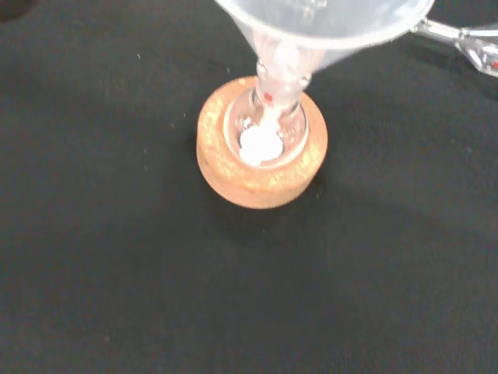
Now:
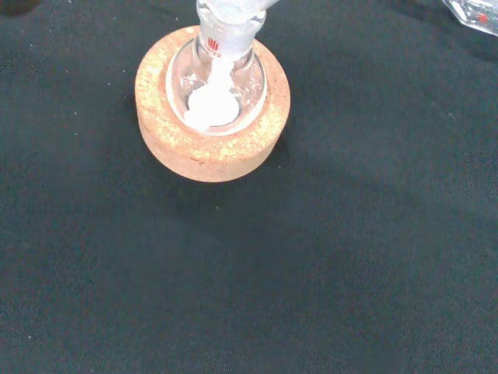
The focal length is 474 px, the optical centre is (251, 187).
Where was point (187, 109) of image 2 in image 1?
[240, 147]
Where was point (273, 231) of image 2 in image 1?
[312, 251]
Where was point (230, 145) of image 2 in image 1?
[277, 177]
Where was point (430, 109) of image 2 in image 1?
[451, 145]
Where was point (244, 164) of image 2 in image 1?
[288, 192]
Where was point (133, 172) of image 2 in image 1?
[193, 200]
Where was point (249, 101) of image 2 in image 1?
[293, 141]
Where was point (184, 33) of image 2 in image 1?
[237, 84]
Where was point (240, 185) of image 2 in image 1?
[283, 211]
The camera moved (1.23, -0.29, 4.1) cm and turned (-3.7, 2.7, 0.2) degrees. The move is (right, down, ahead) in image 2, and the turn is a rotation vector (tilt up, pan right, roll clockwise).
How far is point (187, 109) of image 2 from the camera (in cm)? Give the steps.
In image 1: (240, 147)
Lens distortion: small
Corrected for the turn = (240, 147) rotated by (3.7, -2.7, -0.2) degrees = (217, 116)
Parallax in x = 217 − 187 = 30 px
Pixels from centre = 217 − 251 = -34 px
Depth = (focal length × move right − pixels from centre × move ahead) ÷ parallax = (474 × 1.23 − (-34) × 4.1) ÷ 30 = (583.02 − (-139.4)) ÷ 30 = 722.42 ÷ 30 = 24.1 cm
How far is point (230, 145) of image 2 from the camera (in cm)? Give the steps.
In image 1: (277, 177)
Lens distortion: small
Corrected for the turn = (277, 177) rotated by (3.7, -2.7, -0.2) degrees = (255, 146)
Parallax in x = 255 − 230 = 25 px
Pixels from centre = 255 − 251 = 4 px
Depth = (focal length × move right − pixels from centre × move ahead) ÷ parallax = (474 × 1.23 − 4 × 4.1) ÷ 25 = (583.02 − 16.4) ÷ 25 = 566.62 ÷ 25 = 22.7 cm
